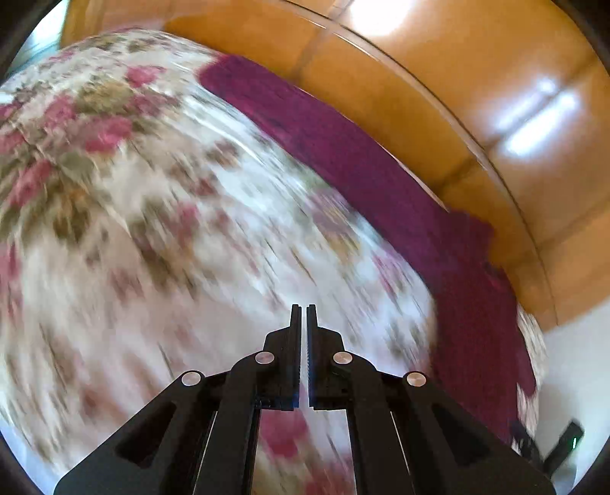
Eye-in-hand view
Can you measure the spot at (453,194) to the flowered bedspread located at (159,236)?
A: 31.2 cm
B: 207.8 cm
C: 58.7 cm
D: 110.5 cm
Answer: C
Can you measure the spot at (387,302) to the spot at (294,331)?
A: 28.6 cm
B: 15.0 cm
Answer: B
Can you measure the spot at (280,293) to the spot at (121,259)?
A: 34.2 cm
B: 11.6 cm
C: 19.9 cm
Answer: B
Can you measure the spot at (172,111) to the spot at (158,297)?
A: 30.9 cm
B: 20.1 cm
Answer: B
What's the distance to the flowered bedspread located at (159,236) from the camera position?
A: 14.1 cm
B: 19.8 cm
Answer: A
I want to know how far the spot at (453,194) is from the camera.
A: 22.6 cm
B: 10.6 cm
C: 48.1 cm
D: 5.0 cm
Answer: C
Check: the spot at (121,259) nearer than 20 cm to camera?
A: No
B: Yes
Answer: B
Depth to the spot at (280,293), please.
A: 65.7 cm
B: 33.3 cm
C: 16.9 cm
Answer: C
